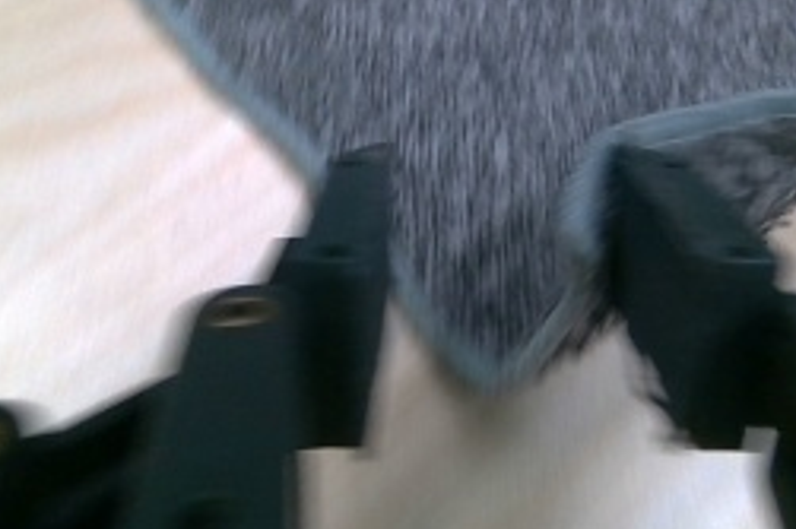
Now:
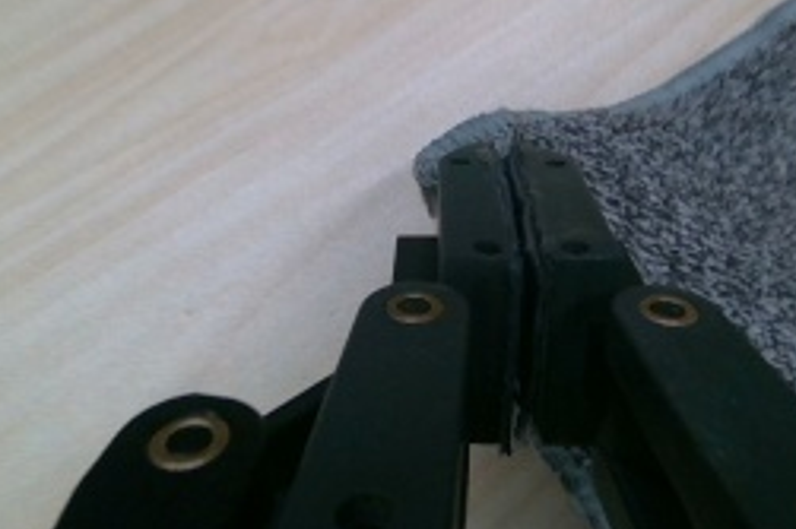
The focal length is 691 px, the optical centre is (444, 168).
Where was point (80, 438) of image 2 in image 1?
out of view
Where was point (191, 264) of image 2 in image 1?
out of view
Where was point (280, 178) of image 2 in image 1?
out of view
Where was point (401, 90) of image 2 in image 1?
out of view
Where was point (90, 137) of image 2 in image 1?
out of view
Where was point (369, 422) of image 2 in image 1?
on the gripper
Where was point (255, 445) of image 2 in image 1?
on the gripper
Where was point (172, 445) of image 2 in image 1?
on the gripper
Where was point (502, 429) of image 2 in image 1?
on the gripper
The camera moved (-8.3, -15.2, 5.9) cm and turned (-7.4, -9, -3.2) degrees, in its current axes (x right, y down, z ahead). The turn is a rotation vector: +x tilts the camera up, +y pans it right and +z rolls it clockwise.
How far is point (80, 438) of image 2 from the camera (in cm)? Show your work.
Match in image 1: out of view, so can't triangulate
Depth ≈ 13.1 cm
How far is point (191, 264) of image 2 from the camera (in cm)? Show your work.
Match in image 1: out of view, so can't triangulate
Depth ≈ 14.5 cm
